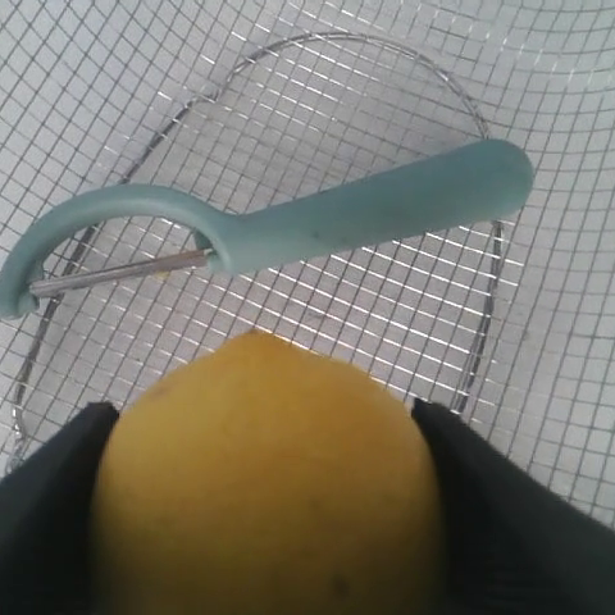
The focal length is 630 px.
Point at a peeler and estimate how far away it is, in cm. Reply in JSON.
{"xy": [479, 182], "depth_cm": 18.2}
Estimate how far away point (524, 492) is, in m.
0.08
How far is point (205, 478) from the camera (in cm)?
8.5
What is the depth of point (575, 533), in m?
0.07
